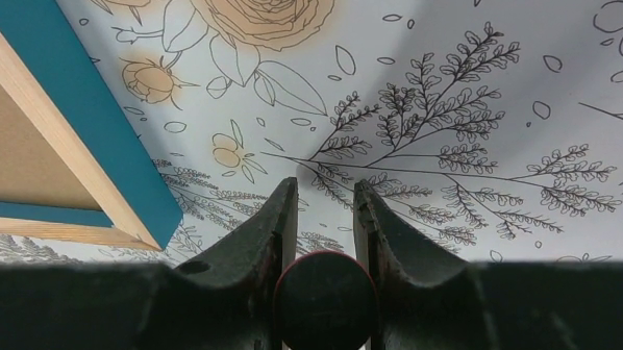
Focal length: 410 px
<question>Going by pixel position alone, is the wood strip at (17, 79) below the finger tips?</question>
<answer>No</answer>
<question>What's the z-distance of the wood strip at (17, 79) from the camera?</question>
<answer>4.5 in</answer>
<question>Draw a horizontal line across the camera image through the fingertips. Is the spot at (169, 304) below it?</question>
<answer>Yes</answer>
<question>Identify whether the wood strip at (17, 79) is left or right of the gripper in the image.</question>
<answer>Left</answer>
